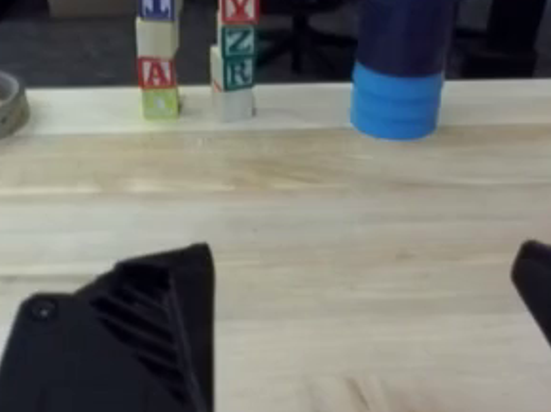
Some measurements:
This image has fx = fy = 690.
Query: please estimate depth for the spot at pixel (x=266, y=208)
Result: 0.504 meters.
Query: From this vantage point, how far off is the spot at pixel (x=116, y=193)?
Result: 0.509 meters.
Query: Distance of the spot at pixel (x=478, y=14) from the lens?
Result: 2.122 meters.
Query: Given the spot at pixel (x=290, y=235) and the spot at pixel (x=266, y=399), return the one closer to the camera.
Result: The spot at pixel (x=266, y=399).
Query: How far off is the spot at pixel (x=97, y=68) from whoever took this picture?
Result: 2.757 meters.
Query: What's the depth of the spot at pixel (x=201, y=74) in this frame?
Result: 2.677 meters.
